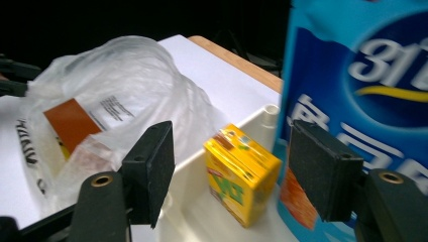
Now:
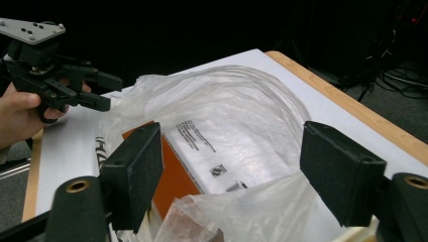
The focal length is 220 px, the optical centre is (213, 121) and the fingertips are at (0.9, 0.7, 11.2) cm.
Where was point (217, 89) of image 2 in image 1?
[126, 63]
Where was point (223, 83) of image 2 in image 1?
[129, 56]
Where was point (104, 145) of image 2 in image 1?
[25, 123]
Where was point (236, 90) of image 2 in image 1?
[142, 61]
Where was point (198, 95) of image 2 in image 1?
[110, 70]
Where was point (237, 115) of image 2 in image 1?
[153, 86]
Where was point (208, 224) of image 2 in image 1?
[111, 157]
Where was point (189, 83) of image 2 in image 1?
[99, 59]
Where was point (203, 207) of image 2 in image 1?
[107, 143]
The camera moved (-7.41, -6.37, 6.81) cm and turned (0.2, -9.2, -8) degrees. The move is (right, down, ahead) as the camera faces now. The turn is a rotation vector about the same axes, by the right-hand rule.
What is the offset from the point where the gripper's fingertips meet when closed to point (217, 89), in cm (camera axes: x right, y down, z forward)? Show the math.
In image 1: (126, 63)
Lens distortion: small
Corrected for the turn = (126, 63) rotated by (-0.2, 9.2, 8) degrees = (173, 58)
Parallax in x = 173 - 217 = -44 px
Pixels from centre = 173 - 213 = -40 px
Depth = (focal length * move right - pixels from centre * move ahead) / parallax = (220 * (-7.41) - (-40) * 6.81) / (-44) = (-1630.2 - (-272.4)) / (-44) = -1357.8 / (-44) = 30.9 cm
Right of the camera = (x - centre x) * depth / focal length = (217 - 213) * 30.9 / 220 = 0.6 cm
Down from the camera = (y - centre y) * depth / focal length = (89 - 121) * 30.9 / 220 = -4.5 cm
From the fingertips = (right, down, depth) - fingertips = (0.6, -4.5, 30.9) - (0.9, 0.7, 11.2) = (-0.3, -5.2, 19.7) cm
Would the fingertips close on that exact spot? no
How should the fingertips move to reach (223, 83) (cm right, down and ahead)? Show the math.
In image 1: (129, 56)
Lens distortion: small
Corrected for the turn = (129, 56) rotated by (-0.2, 9.2, 8) degrees = (177, 51)
Parallax in x = 177 - 223 = -46 px
Pixels from centre = 177 - 213 = -36 px
Depth = (focal length * move right - pixels from centre * move ahead) / parallax = (220 * (-7.41) - (-36) * 6.81) / (-46) = (-1630.2 - (-245.16)) / (-46) = -1385.04 / (-46) = 30.1 cm
Right of the camera = (x - centre x) * depth / focal length = (223 - 213) * 30.1 / 220 = 1.4 cm
Down from the camera = (y - centre y) * depth / focal length = (83 - 121) * 30.1 / 220 = -5.2 cm
From the fingertips = (right, down, depth) - fingertips = (1.4, -5.2, 30.1) - (0.9, 0.7, 11.2) = (0.5, -5.9, 18.9) cm
Would the fingertips close on that exact spot? no
